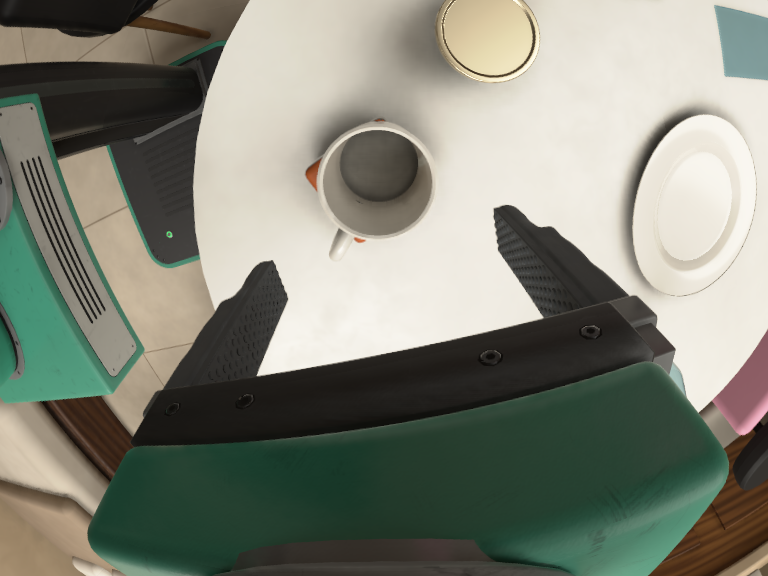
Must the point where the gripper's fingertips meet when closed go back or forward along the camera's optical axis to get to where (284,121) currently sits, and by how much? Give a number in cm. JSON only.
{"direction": "forward", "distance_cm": 17.1}

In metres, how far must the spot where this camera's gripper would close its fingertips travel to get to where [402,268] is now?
0.250

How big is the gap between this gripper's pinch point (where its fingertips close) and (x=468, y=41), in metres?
0.223

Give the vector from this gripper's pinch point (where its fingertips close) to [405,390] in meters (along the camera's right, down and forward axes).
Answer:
(0.003, 0.035, -0.119)

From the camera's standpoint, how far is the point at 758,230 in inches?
15.65

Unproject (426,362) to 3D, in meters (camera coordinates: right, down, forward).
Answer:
(0.008, 0.014, 0.071)

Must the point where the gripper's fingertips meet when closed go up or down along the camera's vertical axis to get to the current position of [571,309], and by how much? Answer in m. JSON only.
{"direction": "down", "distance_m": 0.022}

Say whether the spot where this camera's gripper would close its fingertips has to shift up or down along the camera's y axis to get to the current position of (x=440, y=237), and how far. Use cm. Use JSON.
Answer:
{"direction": "up", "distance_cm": 4.0}

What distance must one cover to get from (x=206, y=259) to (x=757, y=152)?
797mm

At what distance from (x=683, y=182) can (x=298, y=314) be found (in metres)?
0.531

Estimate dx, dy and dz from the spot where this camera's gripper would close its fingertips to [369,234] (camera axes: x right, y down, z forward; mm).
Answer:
(-11, -21, 73)

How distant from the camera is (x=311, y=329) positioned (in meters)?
0.474

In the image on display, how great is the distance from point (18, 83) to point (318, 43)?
369 mm

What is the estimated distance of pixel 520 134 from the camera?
1.184 ft

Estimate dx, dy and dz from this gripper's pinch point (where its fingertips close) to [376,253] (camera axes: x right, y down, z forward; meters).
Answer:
(-0.009, -0.023, 0.241)

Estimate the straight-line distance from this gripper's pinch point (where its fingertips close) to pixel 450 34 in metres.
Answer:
0.221

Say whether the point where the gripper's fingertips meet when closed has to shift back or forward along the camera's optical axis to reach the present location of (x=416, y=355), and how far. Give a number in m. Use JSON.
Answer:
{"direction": "back", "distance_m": 0.111}

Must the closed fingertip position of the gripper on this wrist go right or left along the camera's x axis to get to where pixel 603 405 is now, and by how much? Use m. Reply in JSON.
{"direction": "right", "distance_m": 0.033}

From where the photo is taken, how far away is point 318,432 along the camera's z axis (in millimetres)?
62

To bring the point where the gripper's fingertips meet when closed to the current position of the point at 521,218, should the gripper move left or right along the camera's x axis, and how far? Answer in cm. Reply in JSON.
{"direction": "right", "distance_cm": 5.8}
